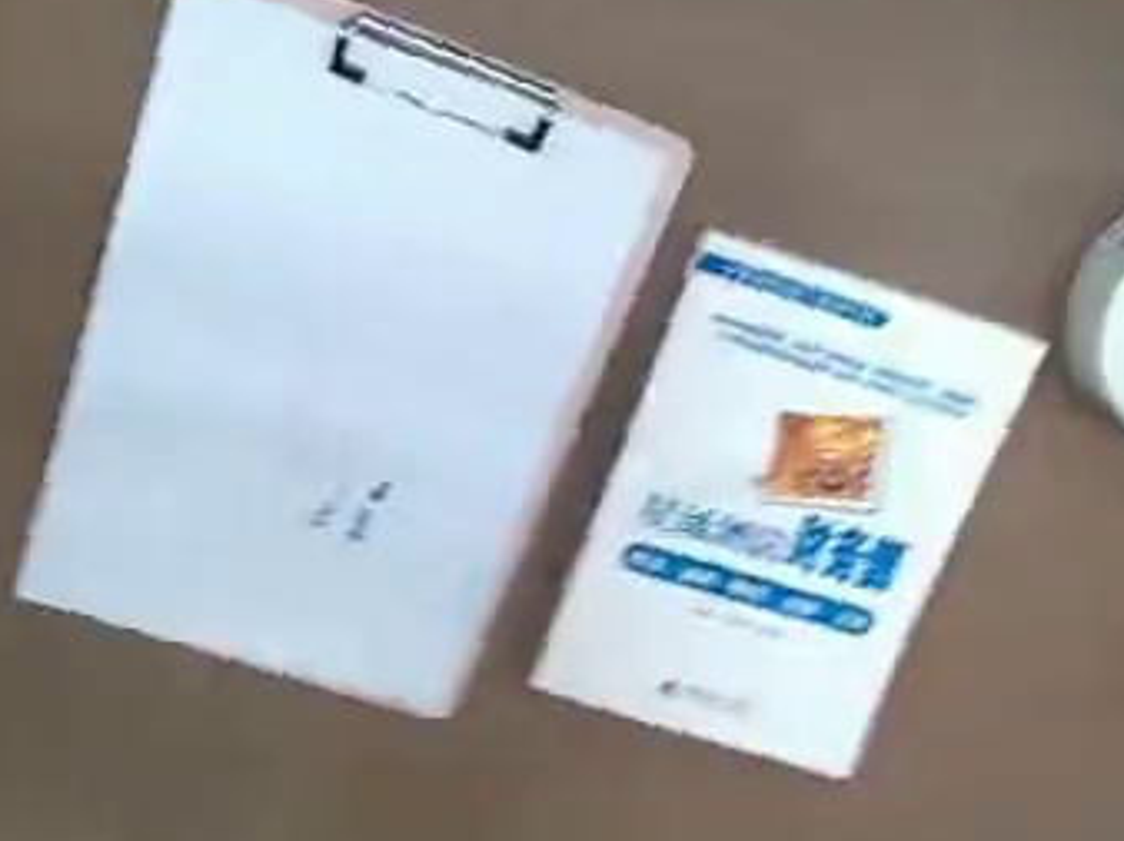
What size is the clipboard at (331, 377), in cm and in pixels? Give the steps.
Real size ≈ 30.7 cm
Endpoints: (237, 660), (443, 42)
Apparent size = √((443 - 237)² + (660 - 42)²) = 651 px
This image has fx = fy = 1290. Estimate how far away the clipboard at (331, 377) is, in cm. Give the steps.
Distance from the camera = focal length · real size / apparent size = 1290 · 30.7 / 651 = 60.8 cm
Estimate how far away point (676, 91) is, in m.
0.55
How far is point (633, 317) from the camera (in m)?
0.58
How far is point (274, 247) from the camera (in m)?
0.56
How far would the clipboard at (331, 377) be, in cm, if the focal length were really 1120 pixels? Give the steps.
Distance from the camera = focal length · real size / apparent size = 1120 · 30.7 / 651 = 52.8 cm
